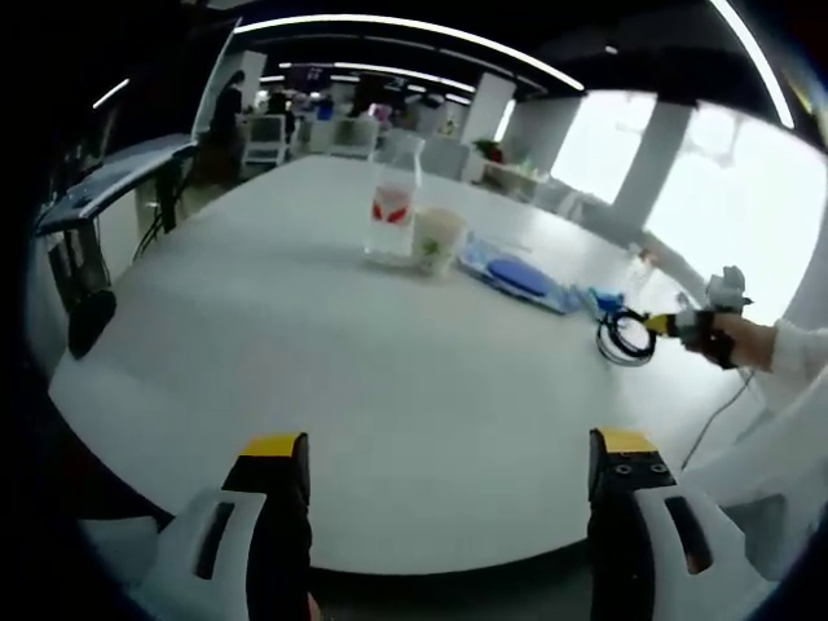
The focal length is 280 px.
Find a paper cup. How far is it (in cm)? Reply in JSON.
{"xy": [437, 227], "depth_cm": 33.4}
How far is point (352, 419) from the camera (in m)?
0.191
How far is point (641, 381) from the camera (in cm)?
34.3
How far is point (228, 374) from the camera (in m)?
0.176
